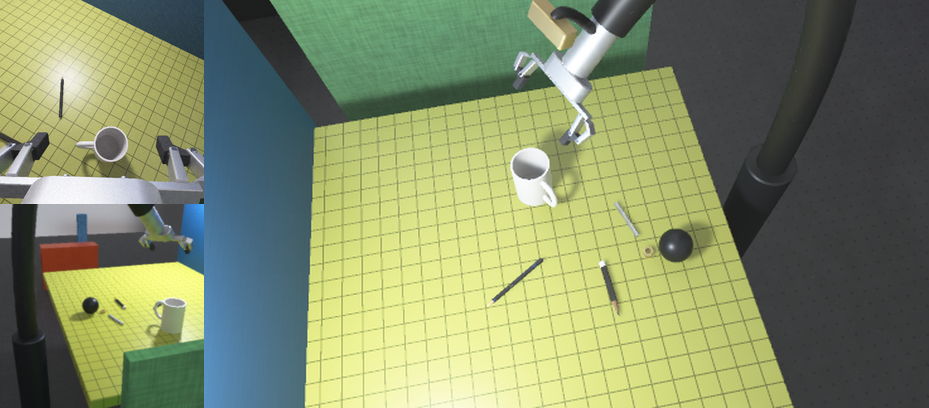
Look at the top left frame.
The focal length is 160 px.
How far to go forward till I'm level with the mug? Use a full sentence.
Depth-wise, along the approach, the mug lies in front of the fingers by 0.191 metres.
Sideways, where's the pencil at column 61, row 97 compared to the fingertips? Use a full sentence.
The sideways correction needed to align the end effector with the pencil at column 61, row 97 is 0.127 metres left.
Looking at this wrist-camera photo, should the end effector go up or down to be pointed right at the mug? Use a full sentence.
For pointing at the mug, the required shift in the wrist image is down.
